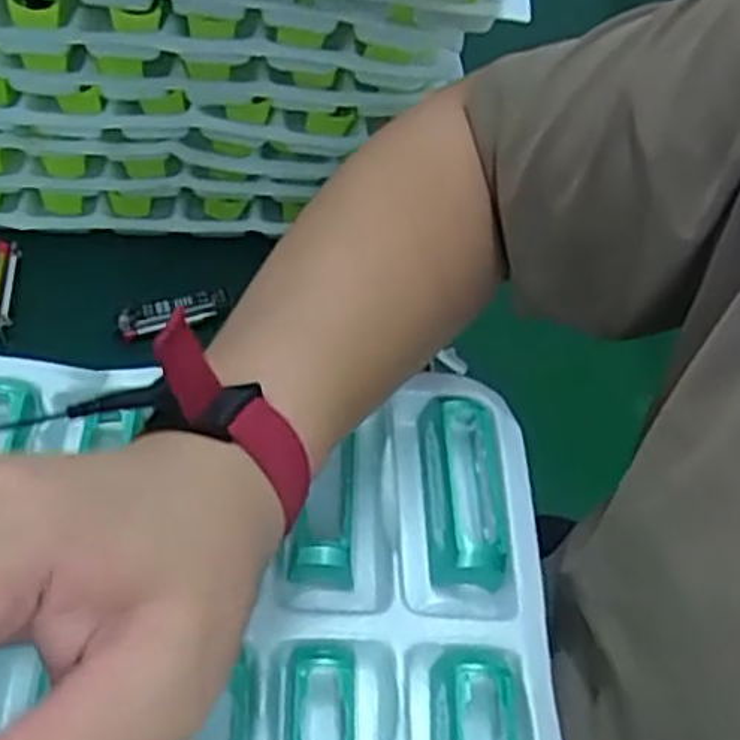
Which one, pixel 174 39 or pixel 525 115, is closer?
pixel 525 115

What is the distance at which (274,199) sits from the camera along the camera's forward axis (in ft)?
1.861

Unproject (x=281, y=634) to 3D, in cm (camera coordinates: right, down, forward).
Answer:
(-3.4, 9.7, 34.0)

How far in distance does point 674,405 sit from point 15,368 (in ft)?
0.895

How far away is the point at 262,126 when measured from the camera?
508 millimetres

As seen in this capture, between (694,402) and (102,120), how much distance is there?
36.3cm

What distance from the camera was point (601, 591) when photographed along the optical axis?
34.2 cm

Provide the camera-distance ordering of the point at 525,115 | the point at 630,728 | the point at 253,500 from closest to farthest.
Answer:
the point at 253,500
the point at 630,728
the point at 525,115

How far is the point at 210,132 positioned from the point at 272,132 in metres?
0.038

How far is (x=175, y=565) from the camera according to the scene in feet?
0.681

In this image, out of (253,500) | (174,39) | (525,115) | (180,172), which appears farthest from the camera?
(180,172)

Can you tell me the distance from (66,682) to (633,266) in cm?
24.0

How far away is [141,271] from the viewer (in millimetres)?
567

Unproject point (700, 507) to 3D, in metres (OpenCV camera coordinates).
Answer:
(0.100, 0.041, 0.290)

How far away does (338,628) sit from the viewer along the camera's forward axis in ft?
1.130

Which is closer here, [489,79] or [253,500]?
[253,500]

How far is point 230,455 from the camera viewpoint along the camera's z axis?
0.253 metres

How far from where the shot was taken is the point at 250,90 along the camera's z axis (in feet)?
1.646

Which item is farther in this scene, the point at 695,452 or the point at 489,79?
the point at 489,79

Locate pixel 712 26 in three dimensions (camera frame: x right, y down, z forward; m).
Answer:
(0.110, -0.112, 0.298)

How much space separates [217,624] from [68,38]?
0.367 meters

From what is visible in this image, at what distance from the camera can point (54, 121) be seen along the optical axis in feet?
1.668

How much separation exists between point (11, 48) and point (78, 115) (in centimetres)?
5.2
